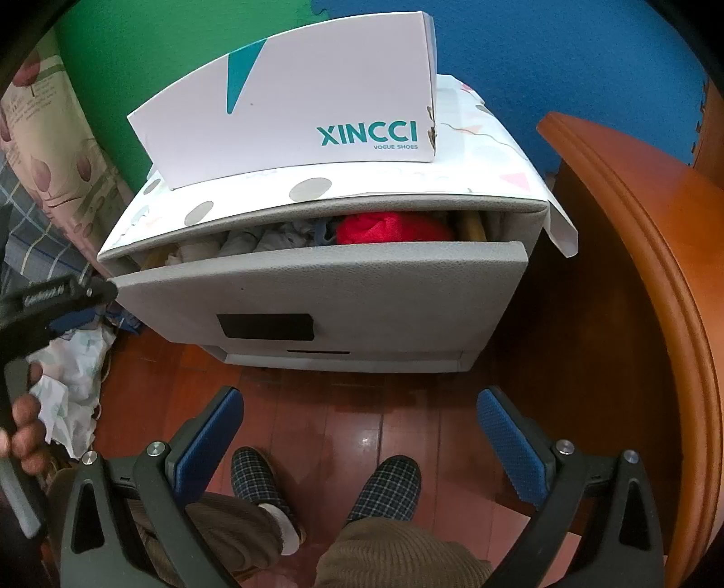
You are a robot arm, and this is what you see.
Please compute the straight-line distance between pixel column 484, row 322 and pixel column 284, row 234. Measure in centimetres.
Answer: roughly 23 centimetres
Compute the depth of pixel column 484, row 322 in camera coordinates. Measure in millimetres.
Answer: roughly 236 millimetres
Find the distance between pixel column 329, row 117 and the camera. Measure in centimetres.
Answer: roughly 16 centimetres
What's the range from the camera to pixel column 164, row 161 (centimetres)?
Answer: roughly 21 centimetres
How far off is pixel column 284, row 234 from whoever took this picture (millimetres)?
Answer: roughly 302 millimetres
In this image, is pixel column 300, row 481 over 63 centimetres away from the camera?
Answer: no
